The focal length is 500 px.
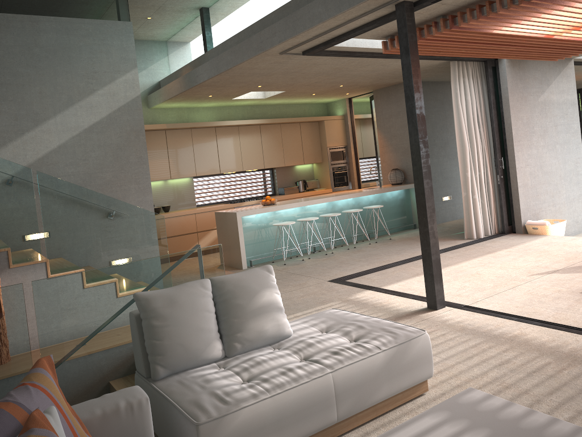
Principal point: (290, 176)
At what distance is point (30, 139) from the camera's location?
6.30m

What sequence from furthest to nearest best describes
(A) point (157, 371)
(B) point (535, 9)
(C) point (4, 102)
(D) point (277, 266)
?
(D) point (277, 266) → (C) point (4, 102) → (B) point (535, 9) → (A) point (157, 371)

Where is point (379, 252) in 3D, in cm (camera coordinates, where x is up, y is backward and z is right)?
(-121, -801, 142)

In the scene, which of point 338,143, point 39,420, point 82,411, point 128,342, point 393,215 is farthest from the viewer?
point 338,143

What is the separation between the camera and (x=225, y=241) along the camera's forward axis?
827 centimetres

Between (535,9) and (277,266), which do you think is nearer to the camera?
(535,9)

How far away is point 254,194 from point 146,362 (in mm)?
8317

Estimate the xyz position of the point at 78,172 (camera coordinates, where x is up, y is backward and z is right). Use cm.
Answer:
(5, -659, -279)

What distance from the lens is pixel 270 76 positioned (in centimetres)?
786

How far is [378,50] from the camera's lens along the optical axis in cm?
685

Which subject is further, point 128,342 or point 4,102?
point 4,102

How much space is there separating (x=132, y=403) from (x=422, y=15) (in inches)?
181

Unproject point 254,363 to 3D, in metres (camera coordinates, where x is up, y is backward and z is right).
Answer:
(-1.08, -2.90, -0.21)

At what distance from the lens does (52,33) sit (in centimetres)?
649

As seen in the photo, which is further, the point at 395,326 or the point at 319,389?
the point at 395,326

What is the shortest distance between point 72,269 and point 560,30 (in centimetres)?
621

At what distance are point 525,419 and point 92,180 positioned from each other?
19.2 ft

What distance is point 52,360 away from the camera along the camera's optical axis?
2.07 m

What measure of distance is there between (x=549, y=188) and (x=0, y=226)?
836 cm

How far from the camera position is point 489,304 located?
486 cm

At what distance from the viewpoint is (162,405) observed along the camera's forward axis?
2.66m

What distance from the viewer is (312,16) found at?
526 centimetres

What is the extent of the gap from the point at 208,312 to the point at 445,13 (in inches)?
160
